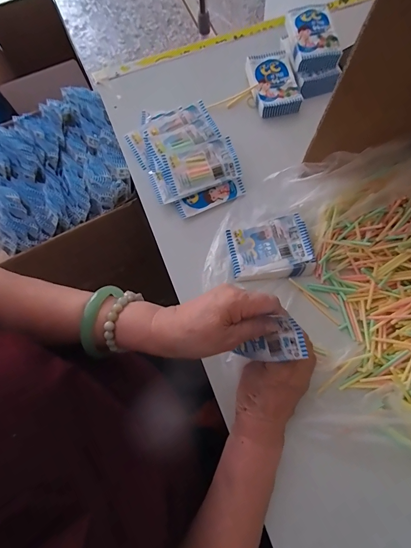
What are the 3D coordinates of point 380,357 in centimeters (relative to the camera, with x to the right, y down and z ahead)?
(21.6, 10.3, 36.7)

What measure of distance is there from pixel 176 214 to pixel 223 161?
0.103 meters

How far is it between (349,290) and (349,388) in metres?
0.123

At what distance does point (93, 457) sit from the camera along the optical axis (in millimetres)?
229

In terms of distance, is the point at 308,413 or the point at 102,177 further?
the point at 102,177

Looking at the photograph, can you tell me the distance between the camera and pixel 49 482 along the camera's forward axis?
0.667 feet

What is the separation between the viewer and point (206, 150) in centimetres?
45.9

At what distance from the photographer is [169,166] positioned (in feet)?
1.493

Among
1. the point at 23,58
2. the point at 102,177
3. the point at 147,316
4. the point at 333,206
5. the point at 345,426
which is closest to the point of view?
the point at 147,316

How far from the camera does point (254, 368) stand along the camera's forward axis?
1.104ft

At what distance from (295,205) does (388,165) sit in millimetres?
119

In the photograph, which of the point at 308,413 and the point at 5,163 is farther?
the point at 5,163

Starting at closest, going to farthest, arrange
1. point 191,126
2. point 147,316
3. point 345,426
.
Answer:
point 147,316, point 345,426, point 191,126

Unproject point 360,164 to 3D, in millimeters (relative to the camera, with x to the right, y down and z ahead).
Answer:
(191, -134, 375)

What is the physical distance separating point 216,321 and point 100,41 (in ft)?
6.059

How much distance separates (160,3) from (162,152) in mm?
1713

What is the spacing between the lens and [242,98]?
0.530 m

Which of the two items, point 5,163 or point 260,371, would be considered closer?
point 260,371

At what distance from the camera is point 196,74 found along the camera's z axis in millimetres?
596

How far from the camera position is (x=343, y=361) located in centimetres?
37.1

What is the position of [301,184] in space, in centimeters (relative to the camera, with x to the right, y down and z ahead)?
(12.9, -11.9, 41.2)

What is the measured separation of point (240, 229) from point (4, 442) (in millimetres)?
337

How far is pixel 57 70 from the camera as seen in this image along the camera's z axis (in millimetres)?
829
